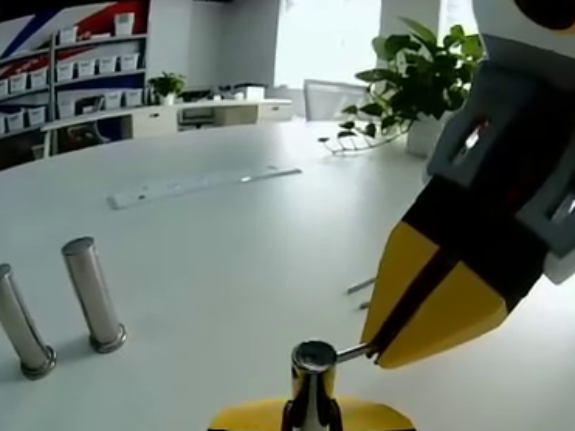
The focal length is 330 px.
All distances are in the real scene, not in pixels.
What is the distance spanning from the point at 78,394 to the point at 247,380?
0.312 feet

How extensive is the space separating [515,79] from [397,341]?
4.45 inches

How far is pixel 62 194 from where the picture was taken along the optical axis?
42.9 cm

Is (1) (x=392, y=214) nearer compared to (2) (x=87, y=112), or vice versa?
(1) (x=392, y=214)

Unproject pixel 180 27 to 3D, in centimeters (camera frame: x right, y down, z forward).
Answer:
(-176.7, -314.6, 458.4)

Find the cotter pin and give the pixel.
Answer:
(354, 352)

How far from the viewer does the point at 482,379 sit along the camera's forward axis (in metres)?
0.15

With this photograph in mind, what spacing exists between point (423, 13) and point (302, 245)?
2856 millimetres

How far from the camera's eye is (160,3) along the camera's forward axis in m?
4.26

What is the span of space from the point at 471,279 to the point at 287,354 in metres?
0.12

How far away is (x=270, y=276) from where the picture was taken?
0.803 feet

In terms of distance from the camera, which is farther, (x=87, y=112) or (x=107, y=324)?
(x=87, y=112)

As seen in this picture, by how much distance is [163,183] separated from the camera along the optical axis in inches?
18.16

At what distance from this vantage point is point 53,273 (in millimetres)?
232

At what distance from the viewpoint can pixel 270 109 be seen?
127.43 inches

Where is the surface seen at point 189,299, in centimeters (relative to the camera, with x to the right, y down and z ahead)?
(-6.8, 5.7, 21.3)

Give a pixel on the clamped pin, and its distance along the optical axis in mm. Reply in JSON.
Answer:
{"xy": [313, 396], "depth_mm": 90}

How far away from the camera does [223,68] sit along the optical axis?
5226 mm

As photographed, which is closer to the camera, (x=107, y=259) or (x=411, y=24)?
(x=107, y=259)
